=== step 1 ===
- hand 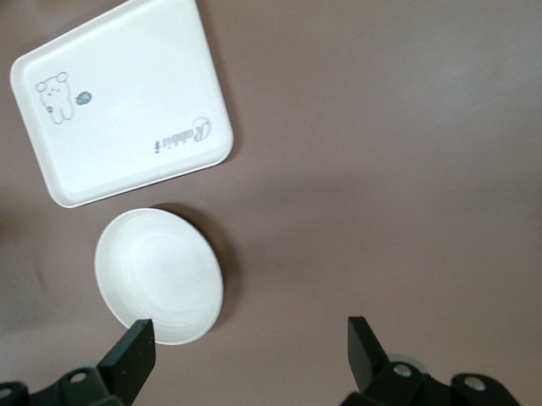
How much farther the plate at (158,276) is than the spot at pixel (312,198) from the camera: 3.2in.
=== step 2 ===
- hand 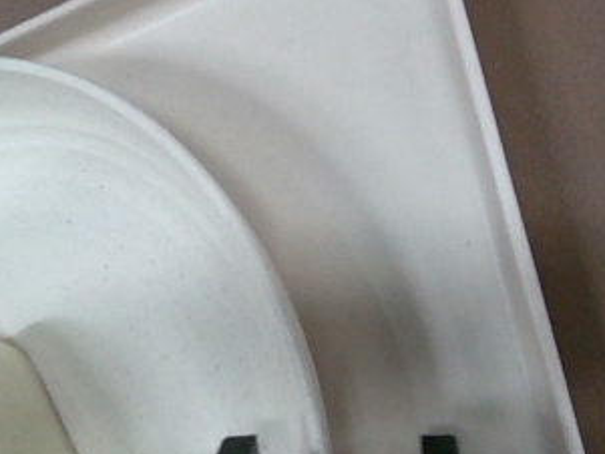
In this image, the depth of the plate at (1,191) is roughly 8.1in.
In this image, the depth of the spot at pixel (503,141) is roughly 6.4in.
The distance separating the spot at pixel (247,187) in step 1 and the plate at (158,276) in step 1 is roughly 7.6in.
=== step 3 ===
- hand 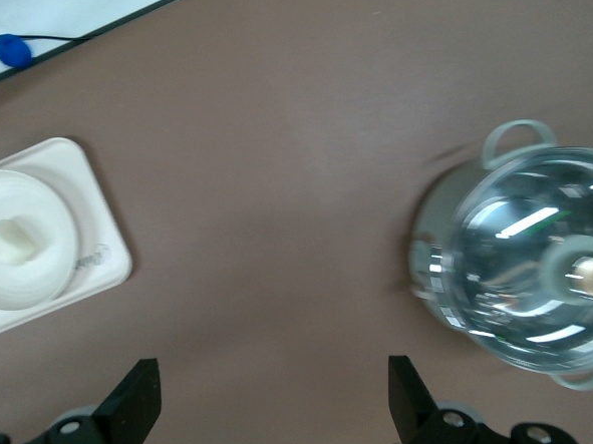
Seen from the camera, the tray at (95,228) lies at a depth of 21.6in.
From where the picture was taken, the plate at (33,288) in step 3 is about 22.2in away.
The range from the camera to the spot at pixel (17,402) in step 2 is 7.7in.
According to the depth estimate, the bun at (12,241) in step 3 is 21.9in from the camera.
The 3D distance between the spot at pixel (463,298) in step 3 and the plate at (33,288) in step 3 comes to 22.9in.
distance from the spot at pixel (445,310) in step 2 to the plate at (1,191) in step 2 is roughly 4.6in
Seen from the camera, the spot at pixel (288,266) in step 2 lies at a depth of 7.2in.
